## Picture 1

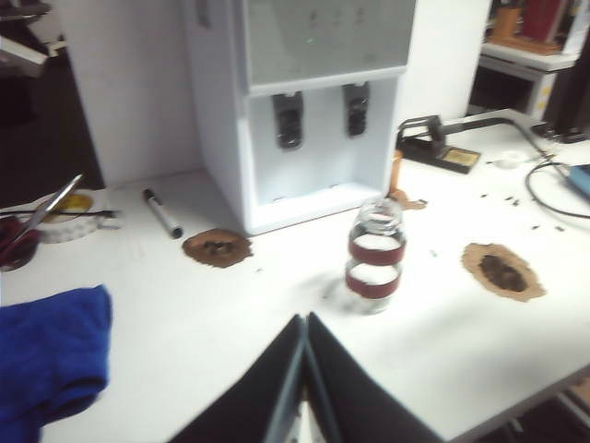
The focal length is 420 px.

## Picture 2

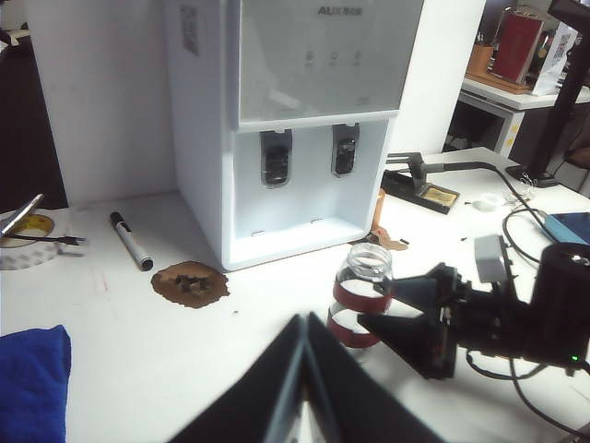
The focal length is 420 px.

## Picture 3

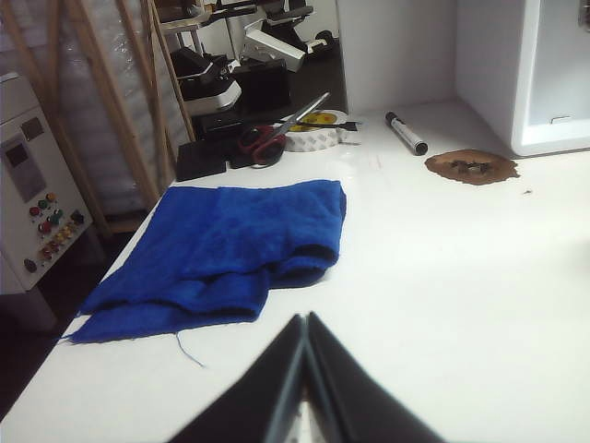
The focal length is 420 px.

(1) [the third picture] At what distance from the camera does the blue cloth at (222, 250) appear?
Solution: From the lens, the blue cloth at (222, 250) is about 39.7 cm away.
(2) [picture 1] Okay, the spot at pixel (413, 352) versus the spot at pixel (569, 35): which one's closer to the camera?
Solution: Weighing the spot at pixel (413, 352) against the spot at pixel (569, 35) for camera distance, the nearer is the spot at pixel (413, 352).
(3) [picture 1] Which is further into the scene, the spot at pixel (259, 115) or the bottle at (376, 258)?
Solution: In terms of distance to the camera, between the spot at pixel (259, 115) and the bottle at (376, 258) the larger belongs to the spot at pixel (259, 115).
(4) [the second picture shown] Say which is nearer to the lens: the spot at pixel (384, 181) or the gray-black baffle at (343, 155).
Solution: Of the spot at pixel (384, 181) and the gray-black baffle at (343, 155), the shallower in depth is the gray-black baffle at (343, 155).
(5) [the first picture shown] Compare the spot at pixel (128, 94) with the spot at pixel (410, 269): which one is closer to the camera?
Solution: Of the spot at pixel (128, 94) and the spot at pixel (410, 269), the shallower in depth is the spot at pixel (410, 269).
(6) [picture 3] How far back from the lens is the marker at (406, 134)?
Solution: The scene depth at the marker at (406, 134) is 60.2 cm.
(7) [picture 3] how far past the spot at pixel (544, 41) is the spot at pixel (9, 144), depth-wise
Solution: The spot at pixel (9, 144) sits deeper in the scene than the spot at pixel (544, 41), by 125.1 cm.
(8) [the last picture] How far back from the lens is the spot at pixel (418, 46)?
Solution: Seen from the camera, the spot at pixel (418, 46) lies at a depth of 69.7 cm.
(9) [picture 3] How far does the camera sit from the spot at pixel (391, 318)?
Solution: From the lens, the spot at pixel (391, 318) is about 32.6 cm away.
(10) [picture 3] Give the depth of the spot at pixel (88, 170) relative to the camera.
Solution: The camera is separated from the spot at pixel (88, 170) by 235.7 cm.
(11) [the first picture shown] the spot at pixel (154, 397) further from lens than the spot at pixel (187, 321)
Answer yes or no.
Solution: no
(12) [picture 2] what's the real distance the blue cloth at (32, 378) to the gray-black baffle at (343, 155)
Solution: From the blue cloth at (32, 378) to the gray-black baffle at (343, 155) it is 44.1 cm.
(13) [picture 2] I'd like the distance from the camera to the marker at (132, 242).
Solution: Measured from the camera, the marker at (132, 242) is 63.8 cm away.
